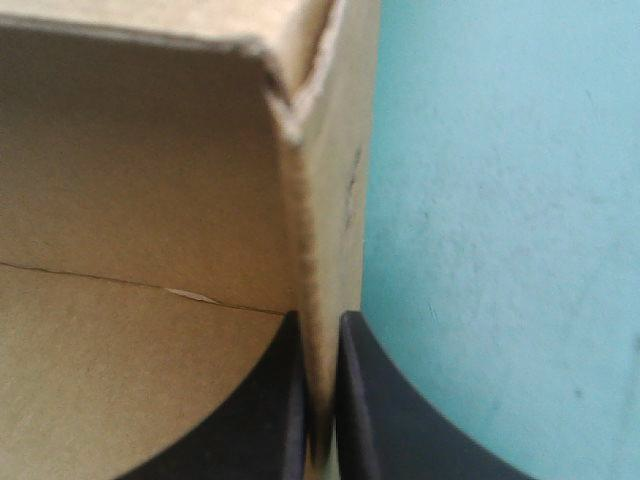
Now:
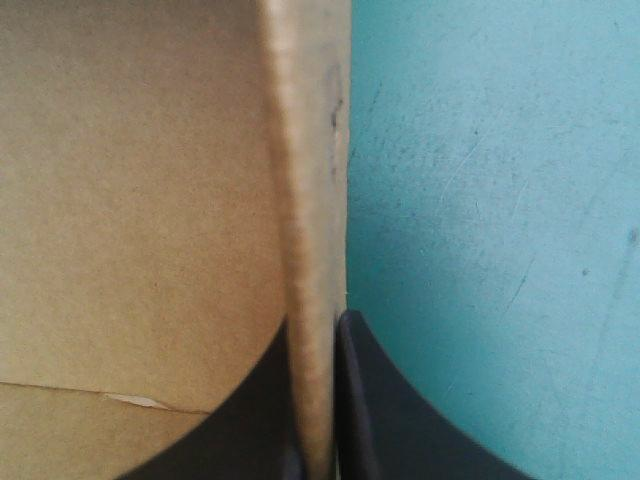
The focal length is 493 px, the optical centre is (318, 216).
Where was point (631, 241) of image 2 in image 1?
[637, 350]
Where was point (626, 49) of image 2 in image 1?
[602, 117]
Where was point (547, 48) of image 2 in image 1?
[510, 117]
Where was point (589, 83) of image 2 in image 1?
[562, 155]
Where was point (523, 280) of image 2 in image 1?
[499, 405]
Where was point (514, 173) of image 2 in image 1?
[479, 261]
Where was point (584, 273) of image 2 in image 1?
[578, 396]
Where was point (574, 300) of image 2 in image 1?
[569, 435]
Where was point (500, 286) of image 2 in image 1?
[470, 414]
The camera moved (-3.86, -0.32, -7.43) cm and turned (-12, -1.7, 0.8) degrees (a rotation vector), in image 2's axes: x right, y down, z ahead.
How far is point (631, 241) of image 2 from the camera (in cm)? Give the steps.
In image 1: (637, 350)
Lens distortion: small
Without the rotation = (637, 350) rotated by (12, 1.7, -0.8) degrees = (648, 241)
Disparity in x = 648 - 631 = 17 px
Pixels from centre = 648 - 318 = 330 px
Depth = (focal length * move right - pixels from centre * move ahead) / disparity = (493 * (-3.86) - 330 * (-7.43)) / 17 = (-1902.98 - (-2451.9)) / 17 = 548.92 / 17 = 32.3 cm
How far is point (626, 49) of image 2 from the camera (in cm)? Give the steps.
In image 1: (602, 117)
Lens distortion: small
Without the rotation = (602, 117) rotated by (12, 1.7, -0.8) degrees = (640, -5)
Disparity in y = -5 - 49 = -54 px
Pixels from centre = -5 - 216 = -221 px
Depth = (focal length * move down - pixels from centre * move ahead) / disparity = (493 * (-0.32) - (-221) * (-7.43)) / (-54) = (-157.76 - 1642.03) / (-54) = -1799.79 / (-54) = 33.3 cm
